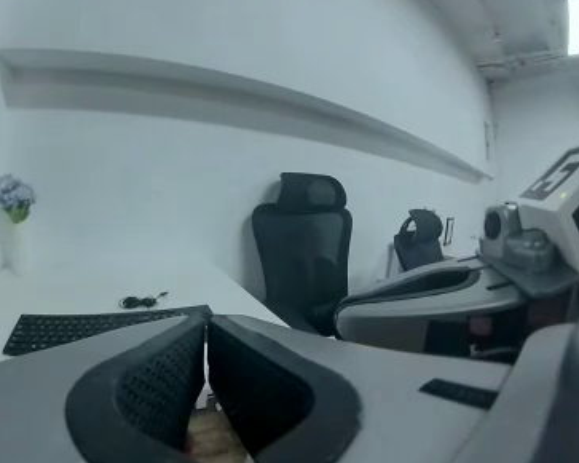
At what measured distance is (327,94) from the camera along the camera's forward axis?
103.2 centimetres

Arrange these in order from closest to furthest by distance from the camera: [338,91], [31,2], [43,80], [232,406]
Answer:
[232,406] → [31,2] → [43,80] → [338,91]

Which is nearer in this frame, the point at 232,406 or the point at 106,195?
the point at 232,406

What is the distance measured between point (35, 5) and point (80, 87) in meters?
0.33

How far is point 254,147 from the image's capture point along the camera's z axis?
101.7 cm

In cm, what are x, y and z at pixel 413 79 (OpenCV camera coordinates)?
(97.5, -103.7, 157.7)

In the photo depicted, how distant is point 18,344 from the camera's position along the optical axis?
0.795 feet

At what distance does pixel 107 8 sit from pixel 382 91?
1.42m

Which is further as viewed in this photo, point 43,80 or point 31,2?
point 43,80

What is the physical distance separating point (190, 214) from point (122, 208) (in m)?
0.27

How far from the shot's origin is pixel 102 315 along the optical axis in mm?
425

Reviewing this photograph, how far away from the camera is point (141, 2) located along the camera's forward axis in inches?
18.29

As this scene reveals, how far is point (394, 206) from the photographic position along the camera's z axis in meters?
1.86

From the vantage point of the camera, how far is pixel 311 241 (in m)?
1.14

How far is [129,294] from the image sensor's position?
0.56 m

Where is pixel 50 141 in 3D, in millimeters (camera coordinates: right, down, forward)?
(-772, -288, 494)

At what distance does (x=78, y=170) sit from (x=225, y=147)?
0.58 meters

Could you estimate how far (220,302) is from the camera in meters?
0.66

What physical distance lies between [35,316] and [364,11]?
2.04m

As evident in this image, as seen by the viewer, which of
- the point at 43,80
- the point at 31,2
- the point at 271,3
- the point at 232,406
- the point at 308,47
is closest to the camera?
the point at 232,406

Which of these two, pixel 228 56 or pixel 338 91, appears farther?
pixel 338 91

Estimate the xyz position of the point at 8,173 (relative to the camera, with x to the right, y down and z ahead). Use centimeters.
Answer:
(-89.4, -16.4, 41.7)

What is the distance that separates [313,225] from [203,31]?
0.92m
